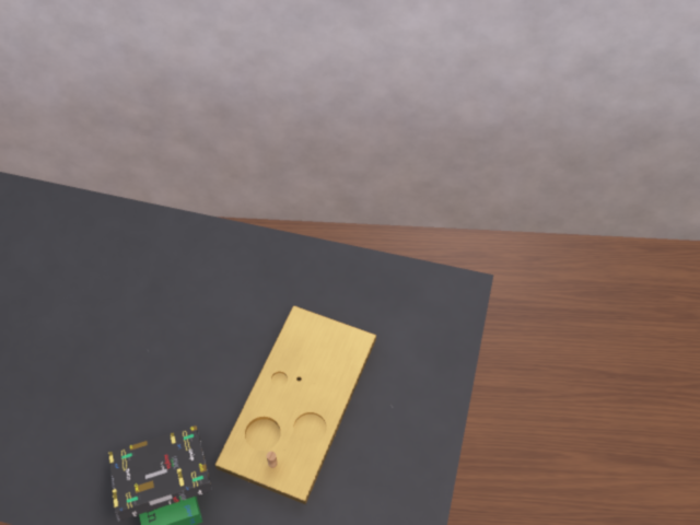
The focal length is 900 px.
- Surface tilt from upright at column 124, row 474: 62 deg
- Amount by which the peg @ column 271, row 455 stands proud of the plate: 2 cm
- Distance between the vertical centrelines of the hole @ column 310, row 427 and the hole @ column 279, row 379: 6 cm
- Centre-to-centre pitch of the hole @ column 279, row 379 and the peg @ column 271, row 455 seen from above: 8 cm
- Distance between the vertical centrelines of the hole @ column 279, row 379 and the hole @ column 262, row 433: 5 cm
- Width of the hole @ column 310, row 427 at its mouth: 3 cm
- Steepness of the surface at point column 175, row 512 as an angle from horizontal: 0 deg
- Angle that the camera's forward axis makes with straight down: 32 deg
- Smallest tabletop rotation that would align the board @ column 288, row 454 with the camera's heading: 21 deg
